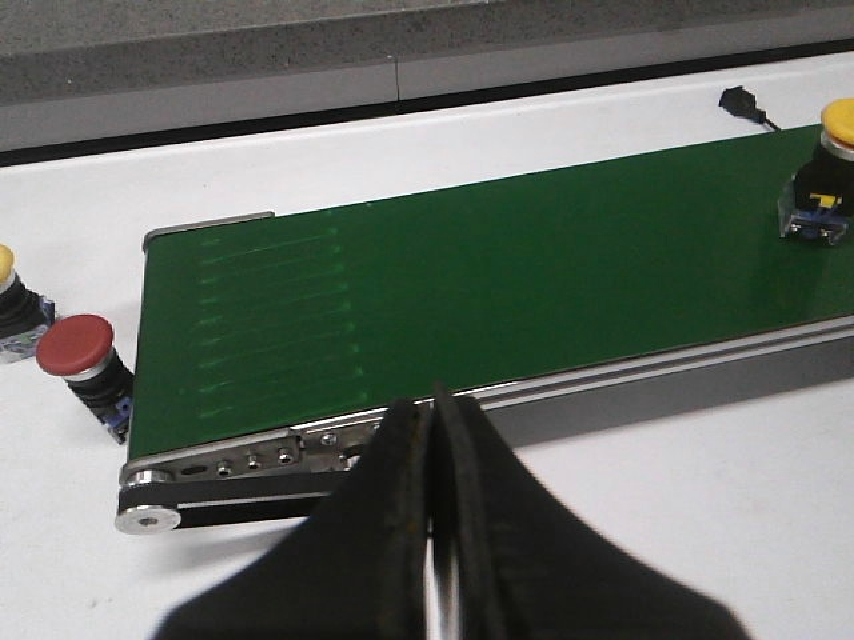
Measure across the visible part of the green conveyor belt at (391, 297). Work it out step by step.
True size ~ 36.4 cm
Opposite edges: (139, 348), (775, 220)
Size in the image = sqrt((775 - 139)**2 + (348 - 220)**2) = 649 px
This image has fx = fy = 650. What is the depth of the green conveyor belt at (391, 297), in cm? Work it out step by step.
Distance from the camera = focal length * true size / size in the image = 650 * 36.4 / 649 = 36.5 cm
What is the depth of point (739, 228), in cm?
38.4
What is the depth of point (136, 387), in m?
0.331
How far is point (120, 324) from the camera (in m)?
0.445
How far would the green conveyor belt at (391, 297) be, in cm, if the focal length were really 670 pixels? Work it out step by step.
Distance from the camera = focal length * true size / size in the image = 670 * 36.4 / 649 = 37.6 cm
